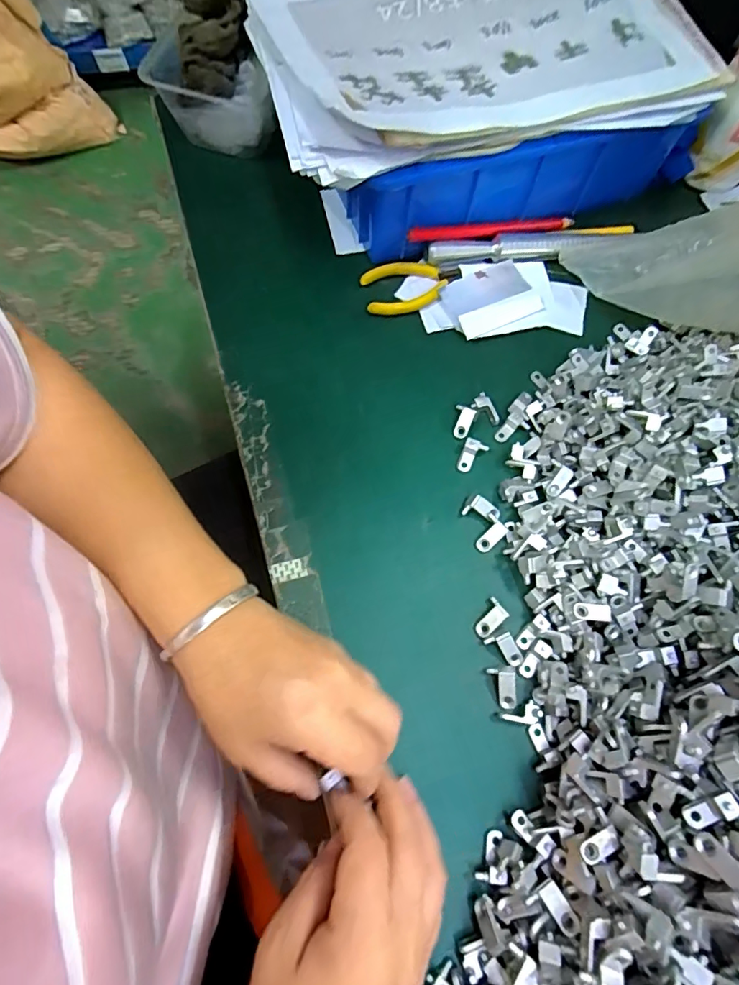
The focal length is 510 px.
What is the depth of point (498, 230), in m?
0.411
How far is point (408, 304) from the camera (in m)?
0.402
